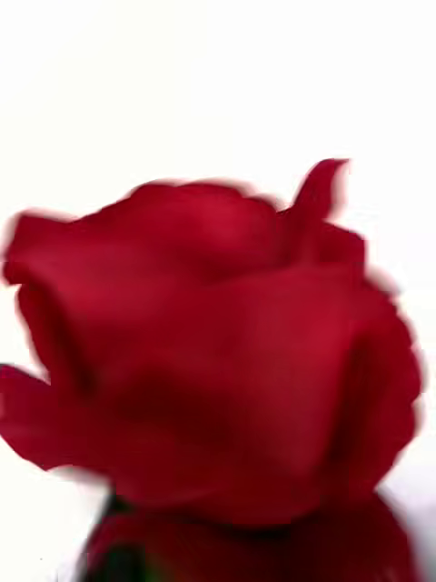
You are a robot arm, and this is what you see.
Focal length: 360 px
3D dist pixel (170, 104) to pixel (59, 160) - 3.8 cm.
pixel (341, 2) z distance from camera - 11.2 cm.
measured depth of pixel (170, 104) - 10.9 cm.
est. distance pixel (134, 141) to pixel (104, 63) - 2.6 cm.
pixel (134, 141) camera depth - 10.8 cm.
